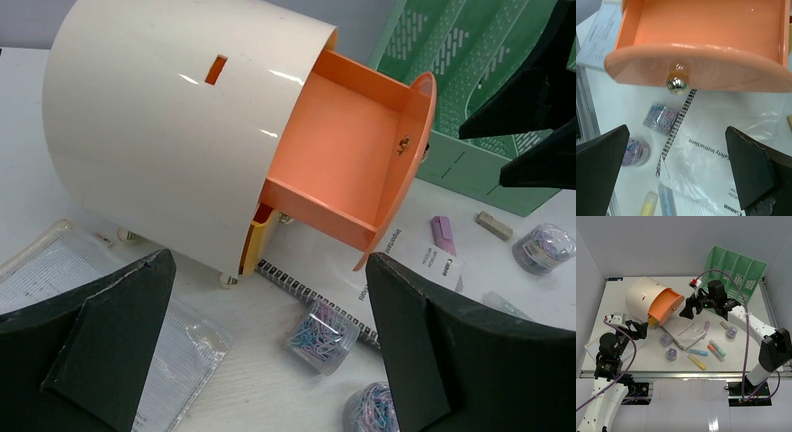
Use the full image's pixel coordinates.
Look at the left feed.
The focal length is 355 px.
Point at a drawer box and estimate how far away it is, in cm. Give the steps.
Pixel: (171, 126)
Endpoints: (53, 45), (398, 206)
Size in the image = √((398 − 53)² + (206 − 45)²) = 381 px
Actual size ≈ 24.6 cm
Depth = focal length × actual size ÷ size in the image = 355 × 24.6 ÷ 381 = 22.9 cm
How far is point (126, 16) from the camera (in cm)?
22.9
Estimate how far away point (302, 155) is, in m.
0.281
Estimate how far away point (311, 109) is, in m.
0.319
